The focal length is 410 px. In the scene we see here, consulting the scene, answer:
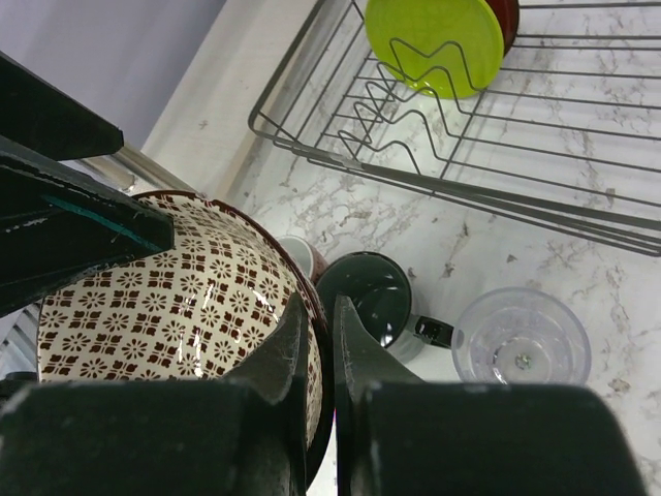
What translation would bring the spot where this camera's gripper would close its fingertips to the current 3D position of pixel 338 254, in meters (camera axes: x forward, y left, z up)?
(0.308, -0.013, 0.014)

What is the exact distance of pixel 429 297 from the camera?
1.288ft

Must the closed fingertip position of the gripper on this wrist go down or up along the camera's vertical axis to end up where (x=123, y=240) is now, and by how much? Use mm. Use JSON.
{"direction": "up", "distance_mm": 24}

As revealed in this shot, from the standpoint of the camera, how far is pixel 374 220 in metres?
0.452

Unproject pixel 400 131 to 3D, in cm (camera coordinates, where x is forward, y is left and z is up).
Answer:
(48.2, -8.6, 14.0)

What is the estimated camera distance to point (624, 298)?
1.053 feet

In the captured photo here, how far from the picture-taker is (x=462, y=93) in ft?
1.455

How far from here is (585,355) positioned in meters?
0.279

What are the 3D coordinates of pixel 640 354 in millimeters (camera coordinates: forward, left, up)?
(303, -237, -81)

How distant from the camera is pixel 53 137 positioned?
0.185 metres

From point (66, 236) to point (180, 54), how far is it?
786mm

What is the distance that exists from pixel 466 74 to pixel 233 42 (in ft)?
1.189

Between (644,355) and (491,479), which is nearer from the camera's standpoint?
(491,479)

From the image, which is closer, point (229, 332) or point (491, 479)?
point (491, 479)

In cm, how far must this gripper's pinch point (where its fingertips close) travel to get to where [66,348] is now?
10.0

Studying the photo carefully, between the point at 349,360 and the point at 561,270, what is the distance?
32.9cm

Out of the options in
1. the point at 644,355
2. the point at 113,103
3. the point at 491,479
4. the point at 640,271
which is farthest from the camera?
the point at 113,103

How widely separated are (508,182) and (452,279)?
0.370ft

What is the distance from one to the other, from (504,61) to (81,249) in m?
0.479

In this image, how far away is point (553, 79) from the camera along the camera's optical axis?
41.9 cm

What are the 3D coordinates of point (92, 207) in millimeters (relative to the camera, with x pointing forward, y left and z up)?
(120, 71, 13)

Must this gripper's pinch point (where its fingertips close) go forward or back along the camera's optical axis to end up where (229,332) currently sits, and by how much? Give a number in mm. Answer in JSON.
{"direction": "forward", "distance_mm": 23}

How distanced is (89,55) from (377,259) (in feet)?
2.073

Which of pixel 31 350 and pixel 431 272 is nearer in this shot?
pixel 431 272

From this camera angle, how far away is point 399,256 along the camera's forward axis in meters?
0.423

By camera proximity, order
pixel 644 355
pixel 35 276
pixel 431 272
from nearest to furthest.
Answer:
pixel 35 276 → pixel 644 355 → pixel 431 272

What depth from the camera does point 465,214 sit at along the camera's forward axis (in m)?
0.407
